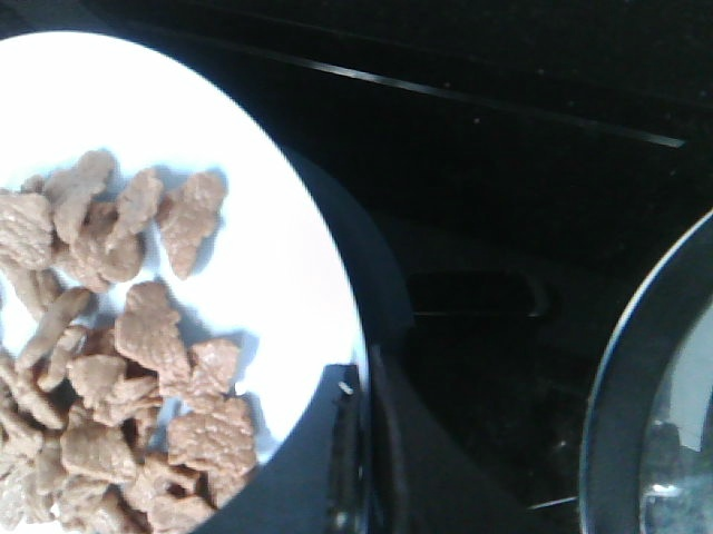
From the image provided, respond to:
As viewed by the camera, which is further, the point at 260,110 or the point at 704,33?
the point at 260,110

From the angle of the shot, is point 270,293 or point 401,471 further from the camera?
point 270,293

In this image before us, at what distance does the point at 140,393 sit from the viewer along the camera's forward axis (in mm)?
143

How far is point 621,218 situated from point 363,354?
82 mm

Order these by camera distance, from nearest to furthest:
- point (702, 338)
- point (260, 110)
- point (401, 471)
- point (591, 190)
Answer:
point (401, 471) < point (702, 338) < point (591, 190) < point (260, 110)

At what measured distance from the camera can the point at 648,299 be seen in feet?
0.429

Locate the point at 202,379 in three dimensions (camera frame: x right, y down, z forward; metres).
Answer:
(-0.038, 0.031, 0.137)

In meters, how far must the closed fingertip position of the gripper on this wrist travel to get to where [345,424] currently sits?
0.030

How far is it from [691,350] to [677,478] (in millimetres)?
29

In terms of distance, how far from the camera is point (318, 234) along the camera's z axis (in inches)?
4.51

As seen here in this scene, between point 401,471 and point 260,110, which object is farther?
point 260,110

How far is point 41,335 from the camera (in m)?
0.152

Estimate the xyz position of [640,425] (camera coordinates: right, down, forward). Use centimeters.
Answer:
(6.5, 3.9, 12.6)

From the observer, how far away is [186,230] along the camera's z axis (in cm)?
13.6

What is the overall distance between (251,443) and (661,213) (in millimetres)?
119

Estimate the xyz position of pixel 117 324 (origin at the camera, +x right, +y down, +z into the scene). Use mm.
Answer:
(-62, 18, 145)

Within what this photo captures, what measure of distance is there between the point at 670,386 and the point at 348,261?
81mm

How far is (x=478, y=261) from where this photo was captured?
0.500 feet

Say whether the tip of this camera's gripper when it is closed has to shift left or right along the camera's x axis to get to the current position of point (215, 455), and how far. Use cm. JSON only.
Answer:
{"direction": "left", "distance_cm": 3.7}

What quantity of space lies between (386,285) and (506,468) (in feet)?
0.188

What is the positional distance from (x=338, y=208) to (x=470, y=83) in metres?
0.052

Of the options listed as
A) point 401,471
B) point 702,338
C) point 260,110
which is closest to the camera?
point 401,471

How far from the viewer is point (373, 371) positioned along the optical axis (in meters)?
0.106

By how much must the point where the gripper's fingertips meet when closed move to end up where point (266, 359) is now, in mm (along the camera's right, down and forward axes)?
(-24, -6, 17)

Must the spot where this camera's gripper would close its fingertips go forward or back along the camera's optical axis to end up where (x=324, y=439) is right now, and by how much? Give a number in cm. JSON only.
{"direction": "back", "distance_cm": 3.4}

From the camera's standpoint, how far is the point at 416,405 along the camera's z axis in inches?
3.64

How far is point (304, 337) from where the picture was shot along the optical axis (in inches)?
5.04
